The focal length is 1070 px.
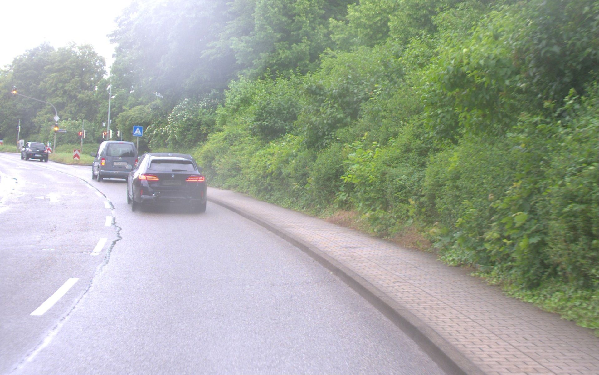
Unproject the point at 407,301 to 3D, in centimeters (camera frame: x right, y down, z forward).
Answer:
(116, 122, 1122)

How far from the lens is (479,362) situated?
7778 mm

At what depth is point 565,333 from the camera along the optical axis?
30.2 feet

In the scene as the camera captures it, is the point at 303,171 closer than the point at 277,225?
No

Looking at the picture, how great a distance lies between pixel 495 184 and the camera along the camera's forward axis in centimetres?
1329

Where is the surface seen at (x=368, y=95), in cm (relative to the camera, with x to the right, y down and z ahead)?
(175, -217, 2652)

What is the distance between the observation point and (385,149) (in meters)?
21.8

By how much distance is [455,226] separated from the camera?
16.9m

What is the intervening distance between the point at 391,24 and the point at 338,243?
24899 mm

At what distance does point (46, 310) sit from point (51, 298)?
674 mm

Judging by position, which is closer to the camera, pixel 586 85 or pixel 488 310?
pixel 488 310

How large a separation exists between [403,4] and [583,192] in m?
26.2

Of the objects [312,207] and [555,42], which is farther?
[312,207]

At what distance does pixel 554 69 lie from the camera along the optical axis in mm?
11738

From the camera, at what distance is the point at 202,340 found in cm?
944

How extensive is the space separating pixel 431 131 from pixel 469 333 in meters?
12.0

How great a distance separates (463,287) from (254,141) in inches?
1229

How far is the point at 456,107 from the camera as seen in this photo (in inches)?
702

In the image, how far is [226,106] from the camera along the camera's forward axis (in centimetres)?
5686

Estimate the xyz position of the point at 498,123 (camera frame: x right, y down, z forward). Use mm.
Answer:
(2816, -841, 15004)

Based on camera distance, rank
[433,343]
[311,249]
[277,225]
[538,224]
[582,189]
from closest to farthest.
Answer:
[433,343] → [582,189] → [538,224] → [311,249] → [277,225]

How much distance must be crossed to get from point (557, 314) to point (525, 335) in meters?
1.18

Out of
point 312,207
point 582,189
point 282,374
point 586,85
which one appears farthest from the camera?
point 312,207
